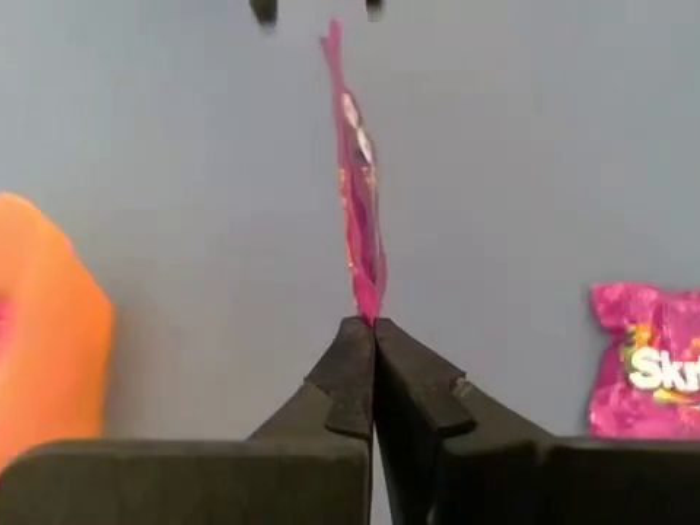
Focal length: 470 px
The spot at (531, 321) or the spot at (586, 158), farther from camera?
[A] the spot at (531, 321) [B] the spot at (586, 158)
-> [B]
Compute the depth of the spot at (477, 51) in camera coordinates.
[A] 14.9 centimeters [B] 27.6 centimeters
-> [B]
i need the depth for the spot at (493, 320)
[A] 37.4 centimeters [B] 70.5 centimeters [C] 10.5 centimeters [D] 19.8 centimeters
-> [D]
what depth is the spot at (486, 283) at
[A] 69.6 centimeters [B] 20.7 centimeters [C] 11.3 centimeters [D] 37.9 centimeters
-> [B]
